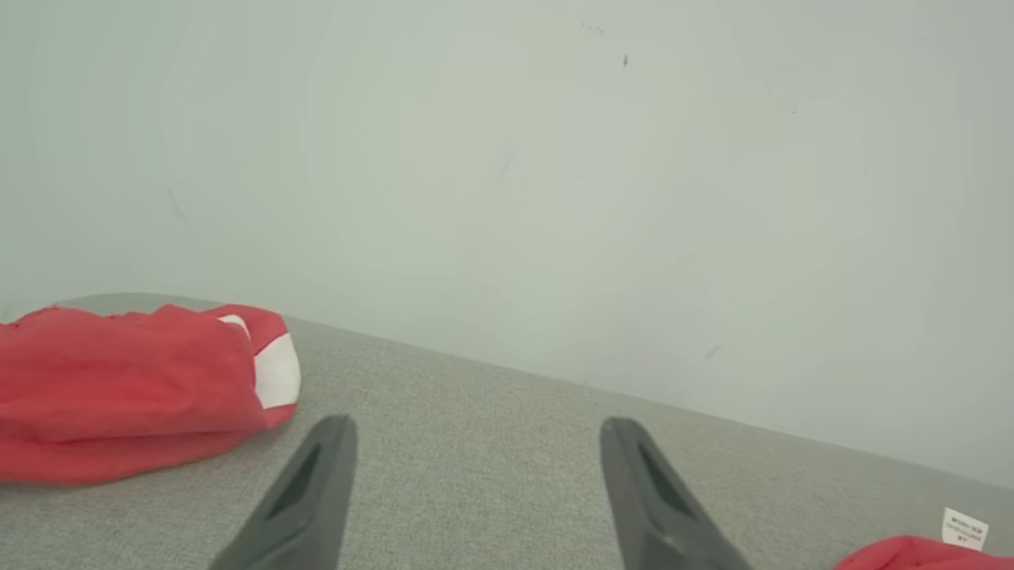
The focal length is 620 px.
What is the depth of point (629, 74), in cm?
55.7
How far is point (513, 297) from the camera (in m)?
0.651
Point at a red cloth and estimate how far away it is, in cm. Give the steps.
Pixel: (71, 395)
Endpoints: (33, 482), (36, 312)
Size in pixels = √((36 − 33)² + (482 − 312)²) = 170 px
Real size ≈ 7.4 cm
Depth = focal length × real size / size in pixels = 620 × 7.4 / 170 = 27.0 cm
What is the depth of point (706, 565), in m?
0.074
